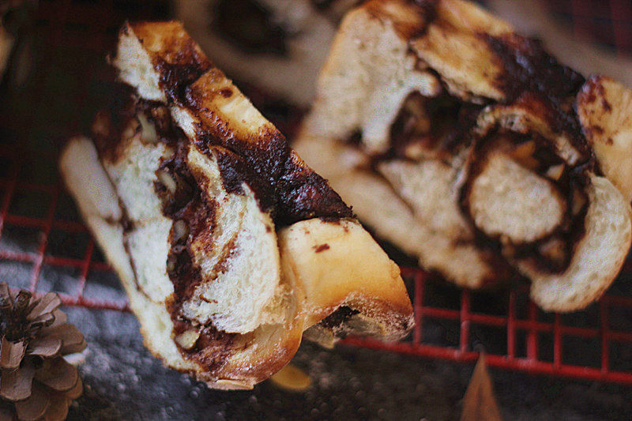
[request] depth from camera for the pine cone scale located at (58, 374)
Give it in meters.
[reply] 0.30
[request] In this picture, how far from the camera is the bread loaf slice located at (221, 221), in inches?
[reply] 11
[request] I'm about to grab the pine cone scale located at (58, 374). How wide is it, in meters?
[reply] 0.01
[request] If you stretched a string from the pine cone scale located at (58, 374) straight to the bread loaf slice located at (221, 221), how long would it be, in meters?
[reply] 0.07
